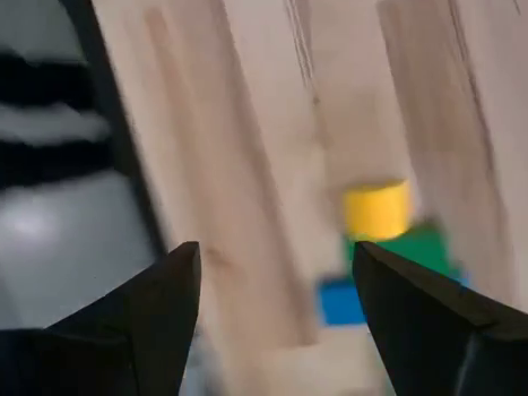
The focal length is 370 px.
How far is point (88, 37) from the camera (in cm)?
26.3
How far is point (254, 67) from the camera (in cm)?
23.7
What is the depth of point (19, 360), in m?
0.04
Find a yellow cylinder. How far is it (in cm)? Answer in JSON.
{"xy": [378, 204], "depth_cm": 22.2}
